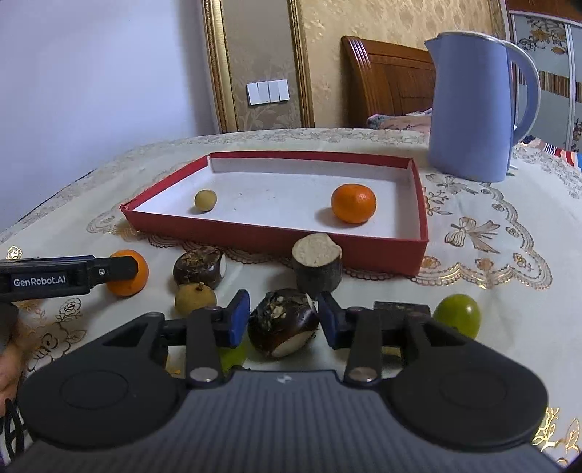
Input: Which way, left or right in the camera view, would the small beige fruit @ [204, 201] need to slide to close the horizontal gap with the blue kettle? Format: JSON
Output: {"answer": "right"}
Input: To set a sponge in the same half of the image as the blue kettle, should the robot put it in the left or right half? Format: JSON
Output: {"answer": "right"}
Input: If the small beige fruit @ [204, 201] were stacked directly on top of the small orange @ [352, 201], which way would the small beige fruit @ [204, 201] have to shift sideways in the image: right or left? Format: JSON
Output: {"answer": "right"}
